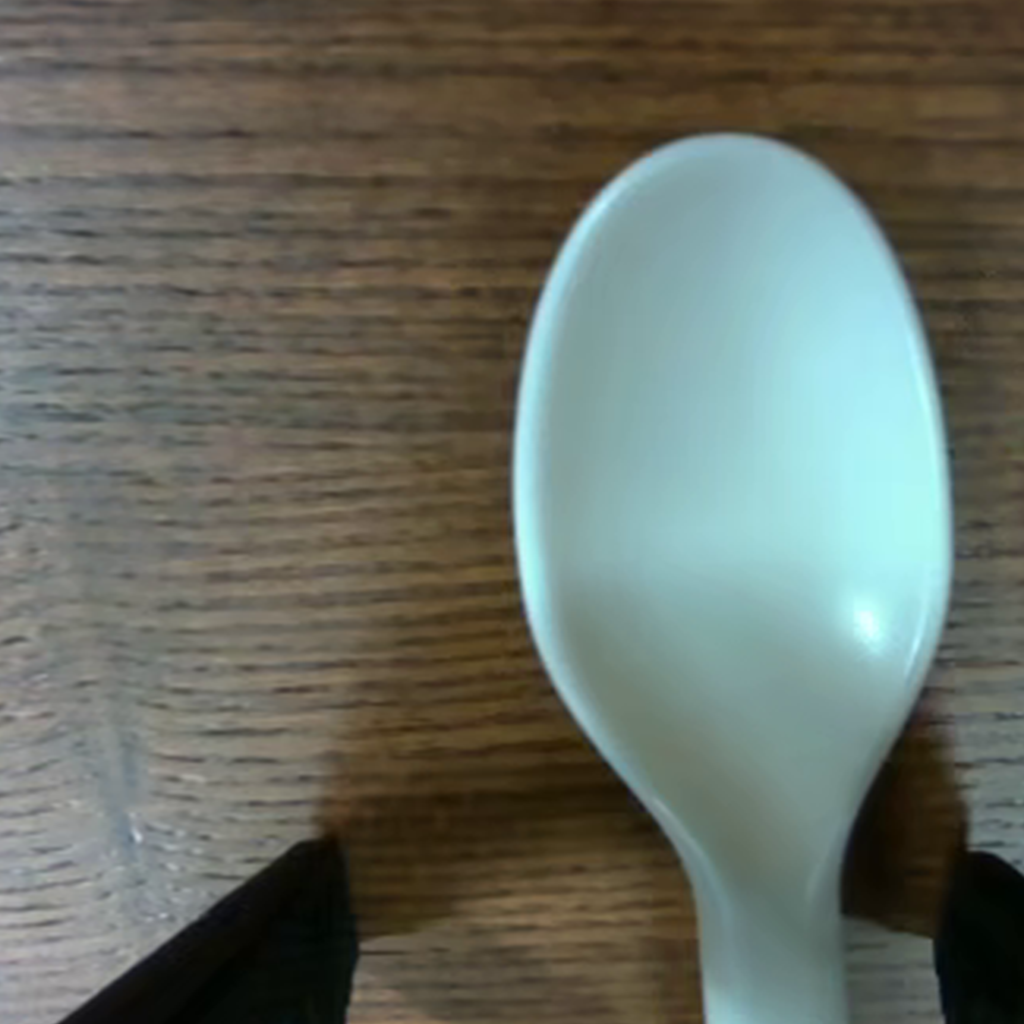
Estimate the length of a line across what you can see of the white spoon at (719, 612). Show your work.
Physical size ≈ 3.4 cm
Edge pixels: (527, 612), (943, 612)
Apparent size = 943 - 527 = 416 px
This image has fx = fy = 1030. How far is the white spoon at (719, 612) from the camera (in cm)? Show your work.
Depth = focal length * physical size / apparent size = 1030 * 3.4 / 416 = 8.4 cm
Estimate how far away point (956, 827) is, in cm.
9.7
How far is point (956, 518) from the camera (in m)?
0.088
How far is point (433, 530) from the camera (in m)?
0.087
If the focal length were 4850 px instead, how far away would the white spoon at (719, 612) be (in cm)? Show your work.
Depth = focal length * physical size / apparent size = 4850 * 3.4 / 416 = 39.6 cm
